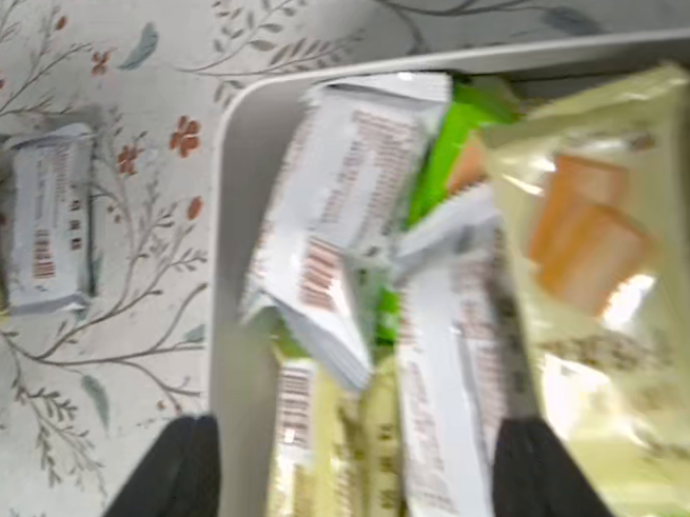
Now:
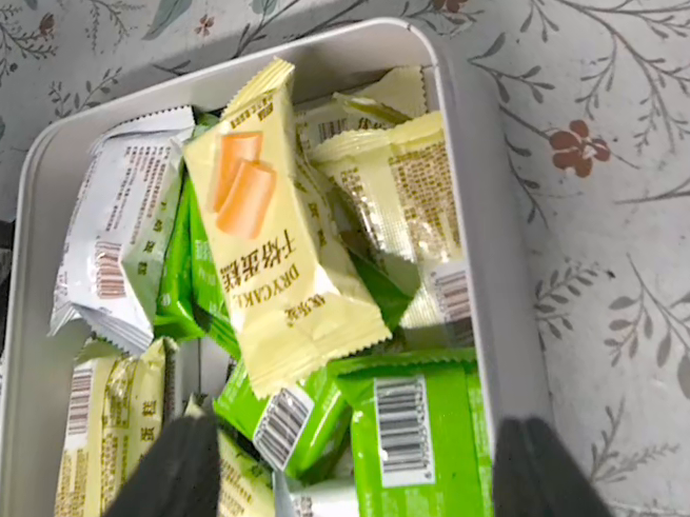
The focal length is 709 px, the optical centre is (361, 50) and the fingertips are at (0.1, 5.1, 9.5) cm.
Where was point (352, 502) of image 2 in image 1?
out of view
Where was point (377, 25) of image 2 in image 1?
out of view
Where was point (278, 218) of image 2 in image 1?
[648, 307]
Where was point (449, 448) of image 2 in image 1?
out of view
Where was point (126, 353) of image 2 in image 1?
[349, 377]
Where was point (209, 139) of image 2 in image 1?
[526, 152]
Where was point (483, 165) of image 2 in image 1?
out of view
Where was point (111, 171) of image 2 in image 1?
[330, 140]
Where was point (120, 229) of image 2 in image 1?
[340, 224]
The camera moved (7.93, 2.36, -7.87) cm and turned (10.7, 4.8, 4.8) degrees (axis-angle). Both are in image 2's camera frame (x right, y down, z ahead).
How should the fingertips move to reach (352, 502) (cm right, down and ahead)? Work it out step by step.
In image 1: out of view, so can't triangulate
Depth by eye ≈ 20.2 cm
Right of the camera ≈ -0.2 cm
Down from the camera ≈ 12.0 cm
From the fingertips = (right, down, depth) − fingertips = (-0.2, 12.0, 20.2) − (0.1, 5.1, 9.5) = (-0.3, 6.9, 10.7) cm
Between the fingers? no
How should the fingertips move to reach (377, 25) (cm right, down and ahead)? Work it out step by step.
In image 1: out of view, so can't triangulate
Depth by eye ≈ 22.9 cm
Right of the camera = (x − centre x) × depth / focal length = (377 − 361) × 22.9 / 709 = 0.5 cm
Down from the camera = (y − centre y) × depth / focal length = (25 − 50) × 22.9 / 709 = -0.8 cm
From the fingertips = (right, down, depth) − fingertips = (0.5, -0.8, 22.9) − (0.1, 5.1, 9.5) = (0.4, -5.9, 13.4) cm
Between the fingers? no
